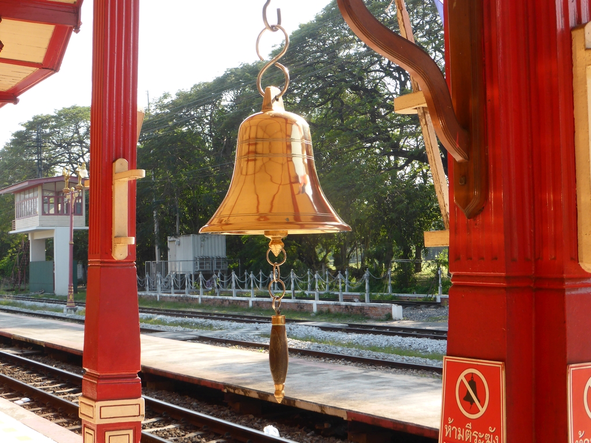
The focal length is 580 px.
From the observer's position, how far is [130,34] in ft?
13.7

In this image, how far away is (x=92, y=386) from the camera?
13.1 feet

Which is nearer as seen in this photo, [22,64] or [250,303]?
[22,64]

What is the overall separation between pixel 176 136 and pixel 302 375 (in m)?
28.7

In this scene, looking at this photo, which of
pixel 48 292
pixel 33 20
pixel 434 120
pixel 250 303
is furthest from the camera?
pixel 48 292

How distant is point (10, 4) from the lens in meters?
5.41

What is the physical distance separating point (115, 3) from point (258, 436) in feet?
13.7

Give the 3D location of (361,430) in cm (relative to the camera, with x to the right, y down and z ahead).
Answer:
(66, 208, 577)

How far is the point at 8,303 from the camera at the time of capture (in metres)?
28.9

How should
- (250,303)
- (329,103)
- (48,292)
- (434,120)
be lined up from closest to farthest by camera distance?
(434,120), (250,303), (329,103), (48,292)

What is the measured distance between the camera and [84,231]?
39.7 m

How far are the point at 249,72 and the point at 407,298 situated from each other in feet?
56.5

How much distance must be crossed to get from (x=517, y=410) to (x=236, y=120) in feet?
100

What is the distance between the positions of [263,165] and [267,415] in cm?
537

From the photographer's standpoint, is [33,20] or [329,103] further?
[329,103]

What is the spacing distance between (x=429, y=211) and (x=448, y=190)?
22.0m

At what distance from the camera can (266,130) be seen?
2336mm

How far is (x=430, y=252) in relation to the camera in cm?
2586

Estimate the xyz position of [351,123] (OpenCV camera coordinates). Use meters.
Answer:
(2.35, -4.08, 24.19)

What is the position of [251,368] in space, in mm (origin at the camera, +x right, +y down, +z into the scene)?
(-619, 2094, 8234)

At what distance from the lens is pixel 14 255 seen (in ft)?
147

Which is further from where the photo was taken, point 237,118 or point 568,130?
point 237,118

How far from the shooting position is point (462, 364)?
166 centimetres
